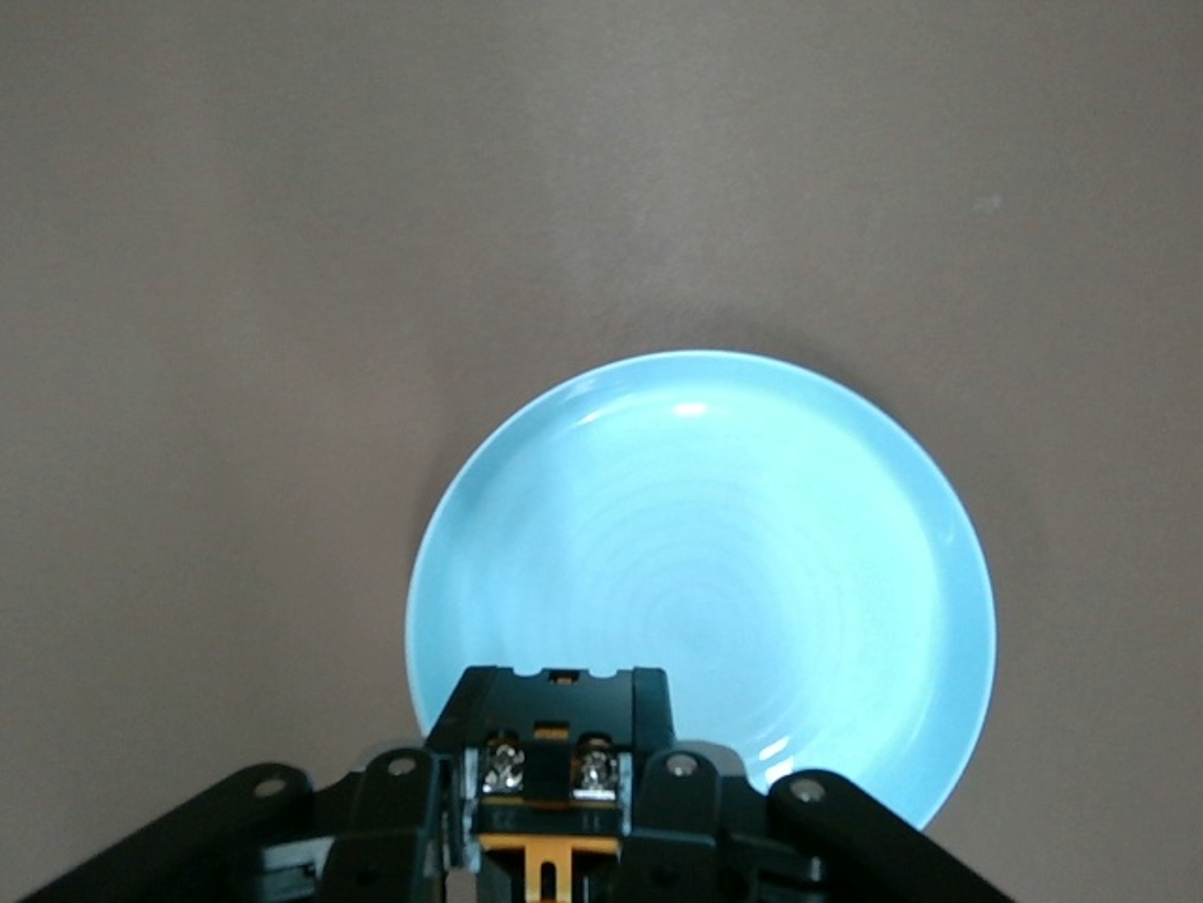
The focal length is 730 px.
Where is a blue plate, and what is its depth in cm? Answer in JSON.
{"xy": [711, 518], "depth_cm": 24.3}
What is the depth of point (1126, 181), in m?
0.235
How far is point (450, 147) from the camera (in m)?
0.245
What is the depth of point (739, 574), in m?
0.244
